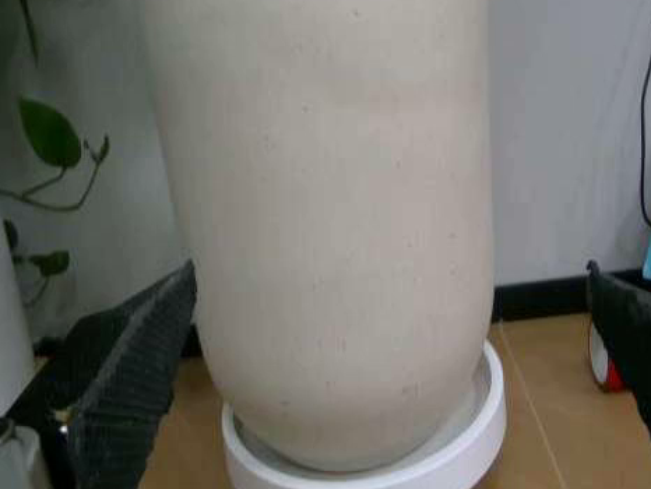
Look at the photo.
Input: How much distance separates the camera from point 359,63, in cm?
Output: That's 39.1 centimetres.
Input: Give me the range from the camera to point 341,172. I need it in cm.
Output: 40.5 centimetres.
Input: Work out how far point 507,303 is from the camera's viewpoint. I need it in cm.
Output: It's about 92.5 centimetres away.
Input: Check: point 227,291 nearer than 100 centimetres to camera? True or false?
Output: true
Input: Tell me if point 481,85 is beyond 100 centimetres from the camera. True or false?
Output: false
